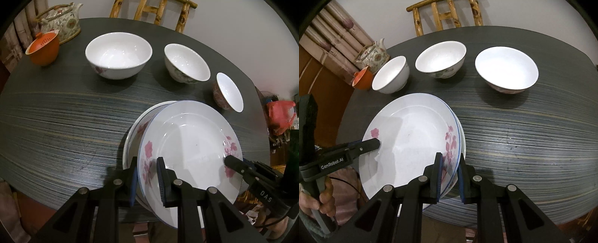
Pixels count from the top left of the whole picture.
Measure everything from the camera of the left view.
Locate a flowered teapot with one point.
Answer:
(62,24)

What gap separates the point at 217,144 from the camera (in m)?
0.160

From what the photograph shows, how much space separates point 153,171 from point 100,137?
95mm

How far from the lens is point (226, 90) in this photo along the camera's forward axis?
25.3cm

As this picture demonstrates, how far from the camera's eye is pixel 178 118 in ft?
0.477

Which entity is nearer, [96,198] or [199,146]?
[96,198]

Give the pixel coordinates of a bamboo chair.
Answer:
(153,11)

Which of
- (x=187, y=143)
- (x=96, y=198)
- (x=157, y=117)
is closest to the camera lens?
(x=96, y=198)

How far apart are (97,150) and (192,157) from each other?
0.448 feet

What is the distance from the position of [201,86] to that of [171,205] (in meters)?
0.281

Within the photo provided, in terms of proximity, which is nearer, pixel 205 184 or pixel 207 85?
pixel 205 184

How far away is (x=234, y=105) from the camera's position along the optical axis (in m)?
0.239

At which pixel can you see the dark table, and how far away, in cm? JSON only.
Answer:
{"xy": [55, 121], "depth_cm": 14.7}

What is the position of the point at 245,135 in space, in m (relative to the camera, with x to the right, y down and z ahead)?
(0.324, 0.018, 0.274)

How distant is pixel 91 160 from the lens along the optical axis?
15.1 cm

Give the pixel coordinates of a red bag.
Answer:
(280, 116)

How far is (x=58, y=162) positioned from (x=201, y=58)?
0.351 m

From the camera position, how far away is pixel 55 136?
0.141 m

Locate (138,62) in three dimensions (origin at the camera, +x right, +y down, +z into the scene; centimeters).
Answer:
(-1.7, -12.8, 19.4)

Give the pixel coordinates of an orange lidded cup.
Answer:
[43,47]

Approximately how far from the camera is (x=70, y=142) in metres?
0.148

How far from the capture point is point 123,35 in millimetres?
165
